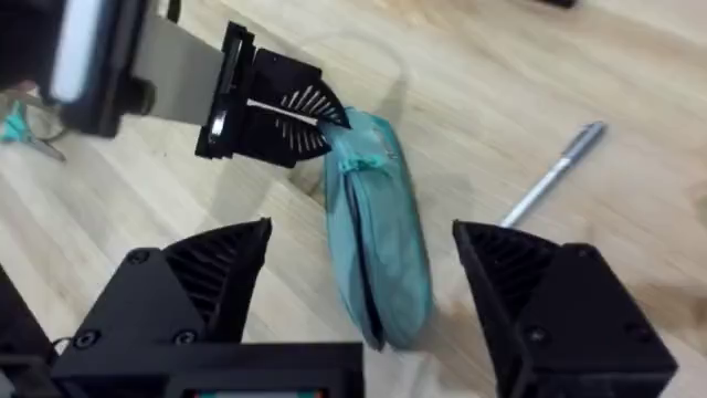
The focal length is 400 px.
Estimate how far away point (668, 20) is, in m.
0.372
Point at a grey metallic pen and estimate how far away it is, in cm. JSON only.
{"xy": [582, 143], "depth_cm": 36.5}
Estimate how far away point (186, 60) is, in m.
0.246
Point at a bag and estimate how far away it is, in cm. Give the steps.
Pixel: (373, 230)
Opposite edges: (347, 108), (399, 347)
Size in pixels = sqrt((399 - 347)**2 + (347 - 108)**2) = 245 px
Physical size ~ 22.3 cm
Distance from the camera = focal length * physical size / size in pixels = 400 * 22.3 / 245 = 36.4 cm
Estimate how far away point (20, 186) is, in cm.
62.3
